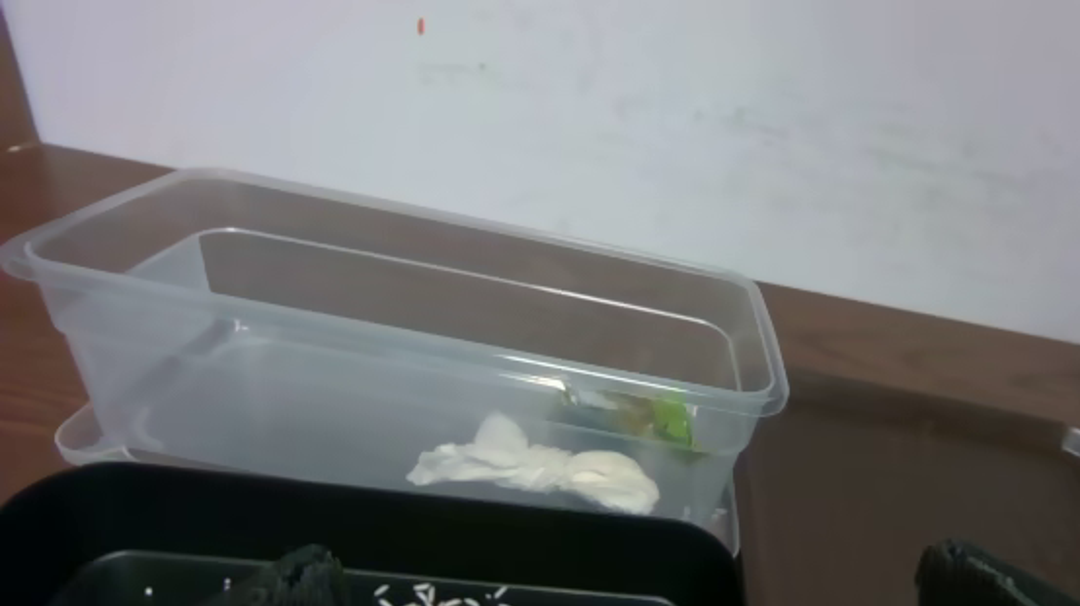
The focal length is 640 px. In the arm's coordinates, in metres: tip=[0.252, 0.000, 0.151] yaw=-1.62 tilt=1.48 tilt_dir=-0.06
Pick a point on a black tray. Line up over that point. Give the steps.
Black tray: at (119, 529)
Where the gripper would land: below the image
Error right in the image ≈ -0.179 m
Error up in the image ≈ 0.116 m
Image right, in the arm's axes = (cos(yaw), sin(yaw)) = (cos(-1.62), sin(-1.62)) = (-0.049, -0.999)
Image up, in the arm's axes = (-sin(yaw), cos(yaw)) = (0.999, -0.049)
Move = error right * image right + error up * image up = -0.179 * (-0.049, -0.999) + 0.116 * (0.999, -0.049) = (0.125, 0.173) m
Goal = tip + move = (0.252, 0.000) + (0.125, 0.173) = (0.377, 0.173) m
Distance to move = sqrt(0.125^2 + 0.173^2) = 0.213 m
Lined up already (within 0.02 m)? 0.213 >= 0.02, so no
